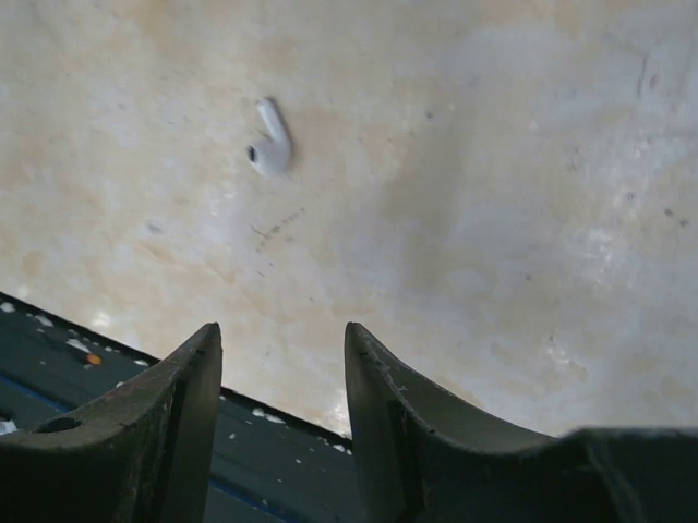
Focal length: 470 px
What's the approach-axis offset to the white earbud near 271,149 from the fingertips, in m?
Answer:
roughly 0.088 metres
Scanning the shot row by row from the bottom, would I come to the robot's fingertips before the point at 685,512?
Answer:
no
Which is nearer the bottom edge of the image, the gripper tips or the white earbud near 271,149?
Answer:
the gripper tips
